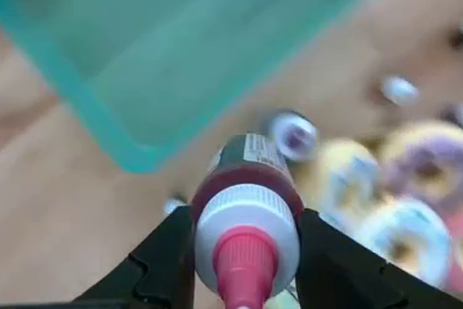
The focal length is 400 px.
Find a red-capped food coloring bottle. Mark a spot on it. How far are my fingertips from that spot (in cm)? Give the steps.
Where the fingertips would meet: at (256, 231), depth ≈ 11.0 cm
Red-capped food coloring bottle: at (248, 207), depth ≈ 8.8 cm
Ahead = object depth - fingertip depth = 8.8 - 11.0 = -2.2 cm
Right of the fingertips ≈ -0.4 cm
Down from the fingertips ≈ -0.9 cm
Straight-line distance = √(ahead² + right² + down²) = √((-2.2)² + (-0.4)² + (-0.9)²) = 2.4 cm
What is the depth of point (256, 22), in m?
0.333
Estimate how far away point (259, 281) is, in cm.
7.9
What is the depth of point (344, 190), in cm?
30.1
